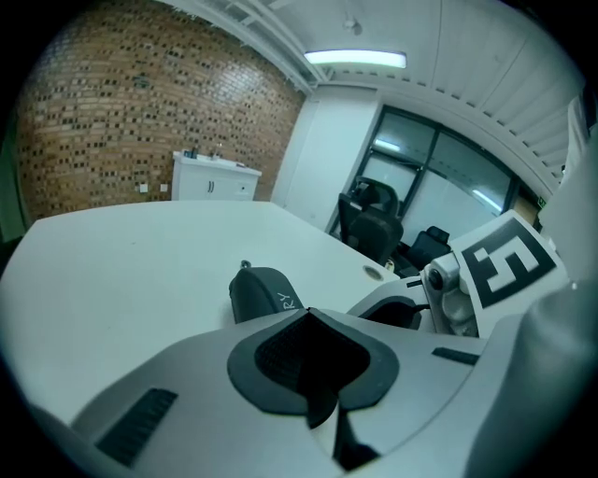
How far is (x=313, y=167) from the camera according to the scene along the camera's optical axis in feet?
6.969

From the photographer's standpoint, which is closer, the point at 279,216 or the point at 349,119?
the point at 279,216

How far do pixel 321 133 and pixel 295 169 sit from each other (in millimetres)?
727

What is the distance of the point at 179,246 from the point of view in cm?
19.5

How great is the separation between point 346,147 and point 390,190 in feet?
5.438

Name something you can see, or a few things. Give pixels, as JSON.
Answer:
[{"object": "case", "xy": [263, 292]}]

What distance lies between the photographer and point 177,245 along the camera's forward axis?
196 millimetres

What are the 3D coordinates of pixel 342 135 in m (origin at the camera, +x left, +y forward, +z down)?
(-0.548, 1.791, -1.533)

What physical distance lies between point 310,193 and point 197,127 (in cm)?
179.1

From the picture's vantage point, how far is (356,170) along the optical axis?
199.5cm

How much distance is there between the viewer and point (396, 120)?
5.229 ft

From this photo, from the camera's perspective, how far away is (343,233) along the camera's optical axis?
101.2 cm

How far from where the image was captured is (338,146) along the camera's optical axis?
72.96 inches

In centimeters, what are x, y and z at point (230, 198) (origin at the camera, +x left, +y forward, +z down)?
(90.5, 155.8, -49.3)

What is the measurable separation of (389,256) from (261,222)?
0.633 m

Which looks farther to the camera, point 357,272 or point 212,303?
point 357,272

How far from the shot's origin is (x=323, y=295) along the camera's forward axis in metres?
0.229

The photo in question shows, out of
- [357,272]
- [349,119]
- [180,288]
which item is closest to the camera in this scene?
[180,288]
